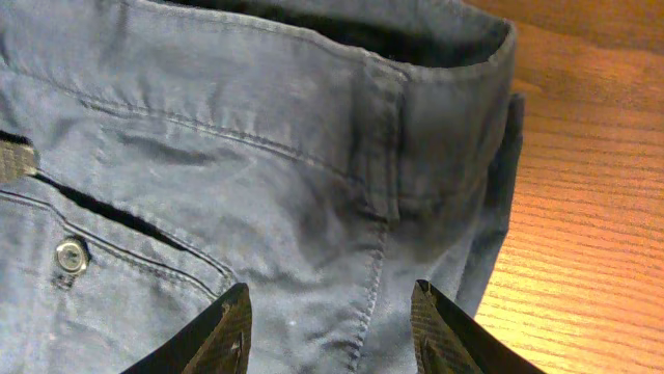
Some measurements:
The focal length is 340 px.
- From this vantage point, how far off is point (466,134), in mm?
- The camera is 128 millimeters from point (466,134).
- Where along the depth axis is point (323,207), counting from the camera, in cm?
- I'd estimate 13.6 centimeters.
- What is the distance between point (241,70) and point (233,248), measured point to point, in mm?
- They're about 73 millimeters apart.
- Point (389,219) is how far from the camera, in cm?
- Estimated at 13.4 centimeters.
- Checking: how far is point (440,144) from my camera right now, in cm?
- It's roughly 12.9 centimeters from the lens.
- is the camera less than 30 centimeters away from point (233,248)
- yes
